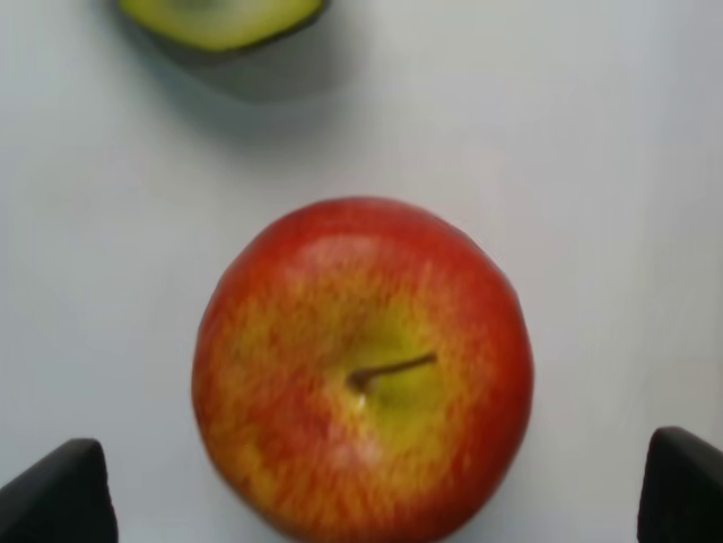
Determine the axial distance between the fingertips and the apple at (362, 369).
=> 24 mm
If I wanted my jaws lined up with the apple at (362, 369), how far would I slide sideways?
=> left 4 mm
